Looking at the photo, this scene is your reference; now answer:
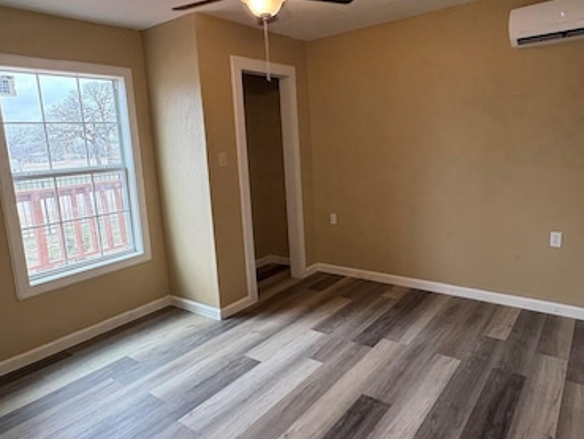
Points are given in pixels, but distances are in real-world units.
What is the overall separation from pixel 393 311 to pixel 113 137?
2.63m

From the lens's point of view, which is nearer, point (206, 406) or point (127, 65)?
point (206, 406)

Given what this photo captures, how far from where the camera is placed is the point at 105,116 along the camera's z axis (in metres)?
3.27

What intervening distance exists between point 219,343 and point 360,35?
9.22 ft

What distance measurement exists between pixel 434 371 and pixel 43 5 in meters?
3.34

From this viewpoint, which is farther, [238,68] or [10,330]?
[238,68]

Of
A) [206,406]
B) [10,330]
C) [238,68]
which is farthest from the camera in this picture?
[238,68]

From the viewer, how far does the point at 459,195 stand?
340 centimetres

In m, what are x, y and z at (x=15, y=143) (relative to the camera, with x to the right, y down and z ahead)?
(-1.83, -0.51, 2.80)

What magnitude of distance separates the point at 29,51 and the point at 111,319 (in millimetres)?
2020

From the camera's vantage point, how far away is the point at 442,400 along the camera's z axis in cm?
227

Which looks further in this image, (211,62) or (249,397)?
(211,62)

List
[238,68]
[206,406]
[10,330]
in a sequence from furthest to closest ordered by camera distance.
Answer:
[238,68] → [10,330] → [206,406]

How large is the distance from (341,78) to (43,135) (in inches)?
97.6

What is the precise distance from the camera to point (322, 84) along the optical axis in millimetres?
3994

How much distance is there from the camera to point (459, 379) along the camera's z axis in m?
2.43

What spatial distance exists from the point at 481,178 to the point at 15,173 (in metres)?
3.35

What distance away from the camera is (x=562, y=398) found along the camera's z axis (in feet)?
7.27

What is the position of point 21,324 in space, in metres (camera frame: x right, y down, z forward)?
(-1.82, 0.70, 2.89)

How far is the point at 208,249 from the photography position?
338cm

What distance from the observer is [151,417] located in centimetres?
227

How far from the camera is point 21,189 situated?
112 inches

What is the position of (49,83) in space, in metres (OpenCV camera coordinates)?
(-1.70, -0.96, 2.95)
